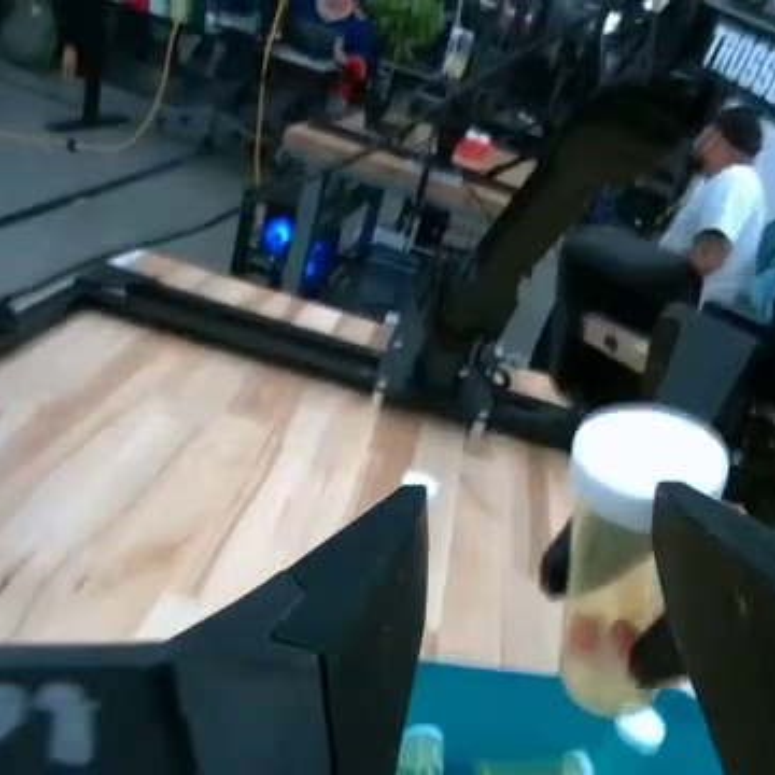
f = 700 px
Which way should the gripper drift, left or right, to steer clear of the teal basket seen at column 506, row 717?
Answer:
left
After a quarter turn to the left, which edge would the teal basket seen at column 506, row 717 be closer to, the top or bottom?
Answer:
top
